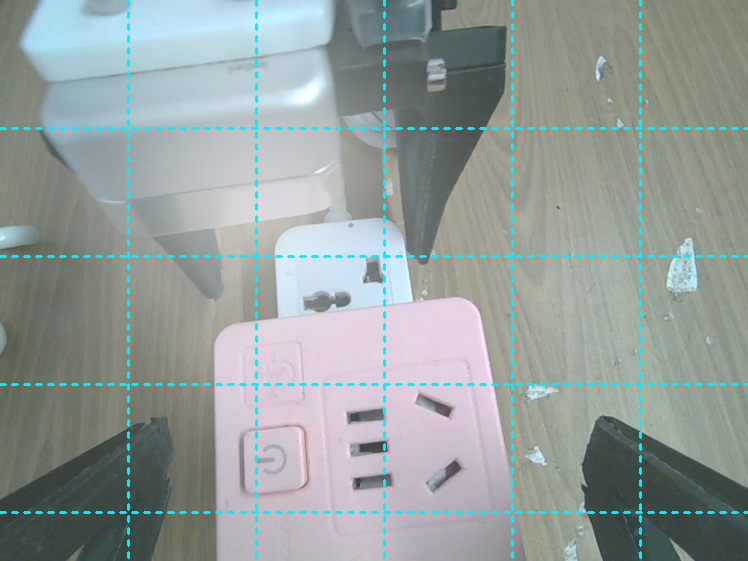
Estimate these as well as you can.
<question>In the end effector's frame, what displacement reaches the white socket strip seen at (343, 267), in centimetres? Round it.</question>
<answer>1 left, 1 up and 8 forward</answer>
